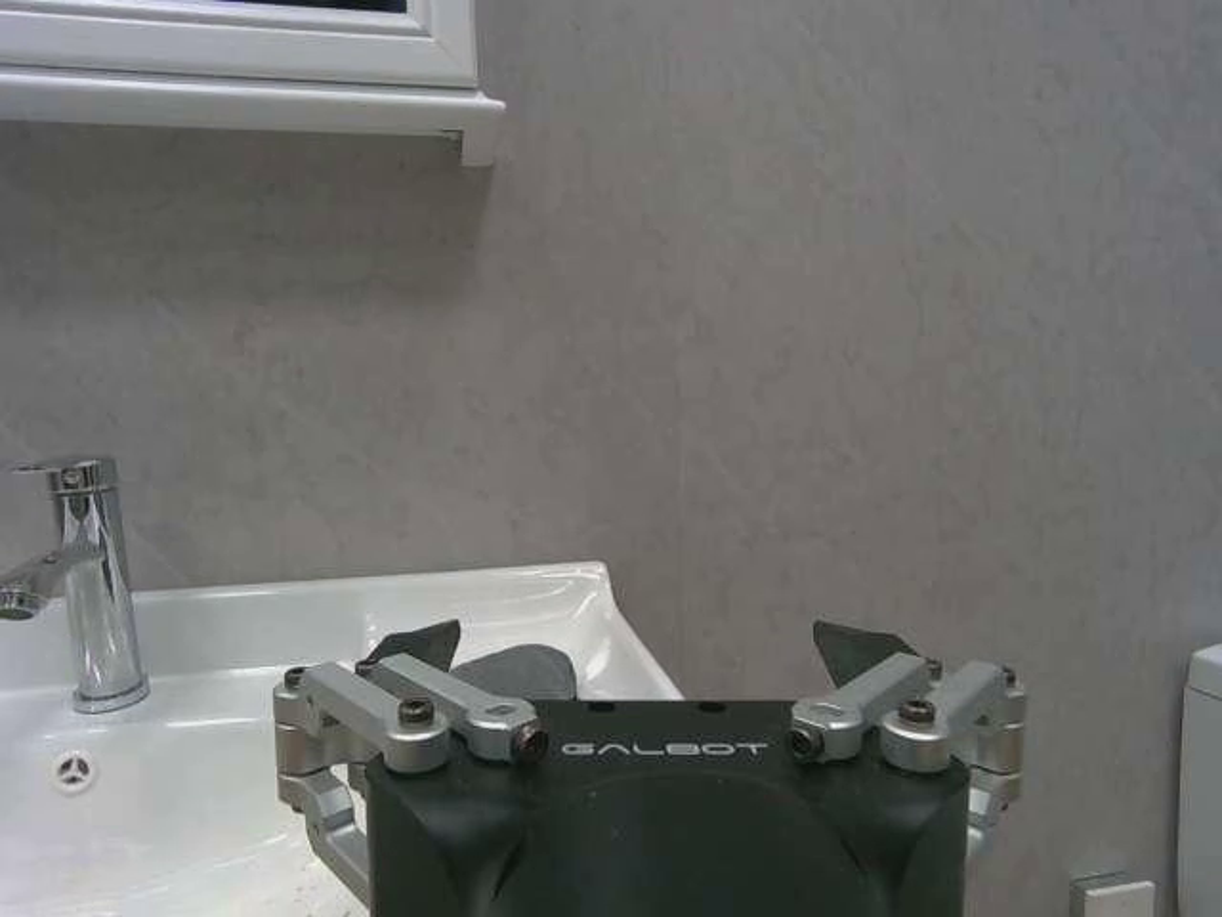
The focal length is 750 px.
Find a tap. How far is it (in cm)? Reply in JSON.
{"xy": [86, 564], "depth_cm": 53.5}
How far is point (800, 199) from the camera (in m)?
0.728
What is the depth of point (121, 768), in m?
0.524
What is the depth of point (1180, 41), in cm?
79.9
